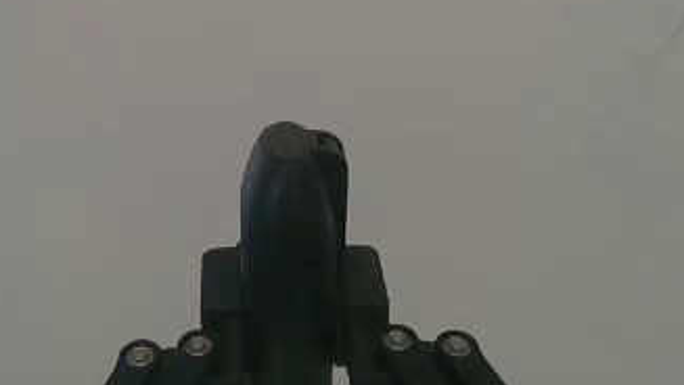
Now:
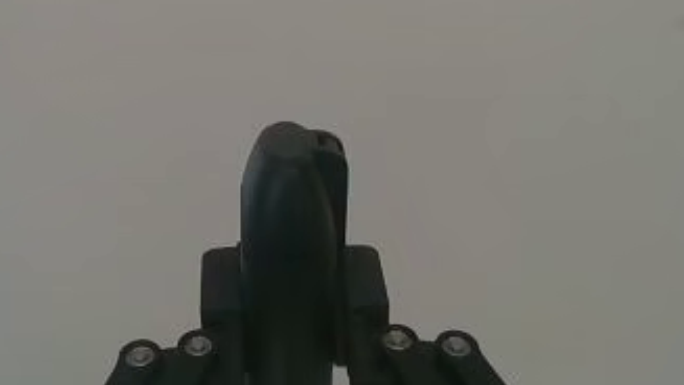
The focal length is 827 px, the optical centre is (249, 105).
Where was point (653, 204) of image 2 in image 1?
[612, 238]
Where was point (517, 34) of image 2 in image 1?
[488, 72]
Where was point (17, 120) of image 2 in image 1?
[1, 137]
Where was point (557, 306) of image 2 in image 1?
[519, 333]
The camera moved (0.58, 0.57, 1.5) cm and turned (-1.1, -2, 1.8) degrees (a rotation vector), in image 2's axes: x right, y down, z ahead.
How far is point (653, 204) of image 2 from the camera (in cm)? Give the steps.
Match in image 1: (612, 238)
Lens distortion: small
With the camera's turn undone = (612, 238) rotated by (1.1, 2, -1.8) degrees = (650, 212)
Disparity in y = 212 - 204 = 8 px, too small to triangulate
Estimated depth ≈ 38.4 cm
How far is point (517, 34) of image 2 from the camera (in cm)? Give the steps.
Match in image 1: (488, 72)
Lens distortion: small
With the camera's turn undone = (488, 72) rotated by (1.1, 2, -1.8) degrees = (518, 48)
Disparity in y = 48 - 34 = 14 px
Pixels from centre = 48 - 105 = -57 px
Depth = (focal length × move down - pixels from centre × move ahead) / disparity = (827 × 0.57 - (-57) × 1.5) / 14 = (471.39 - (-85.5)) / 14 = 556.89 / 14 = 39.8 cm
